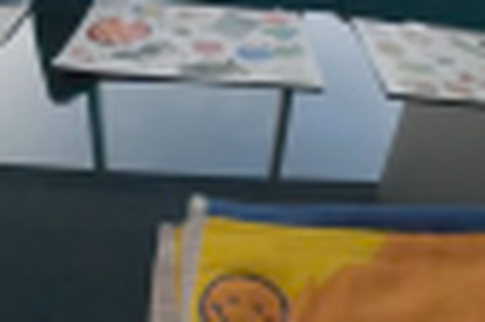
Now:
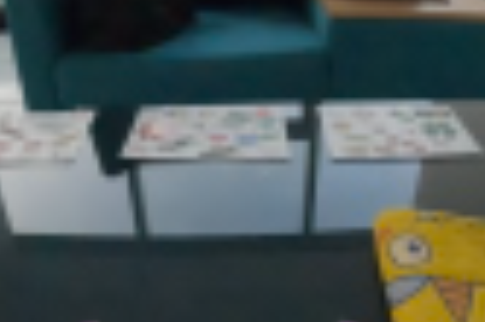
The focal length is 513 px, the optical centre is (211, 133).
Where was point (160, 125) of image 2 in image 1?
[123, 26]
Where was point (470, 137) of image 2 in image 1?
out of view
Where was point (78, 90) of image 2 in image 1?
out of view
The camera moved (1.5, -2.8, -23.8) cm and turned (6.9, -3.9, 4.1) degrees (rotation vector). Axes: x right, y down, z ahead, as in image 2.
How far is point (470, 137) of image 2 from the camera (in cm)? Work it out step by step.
In image 1: out of view, so can't triangulate
Estimated depth ≈ 64.3 cm
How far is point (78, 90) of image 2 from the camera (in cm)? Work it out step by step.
In image 1: out of view, so can't triangulate
Estimated depth ≈ 110.5 cm
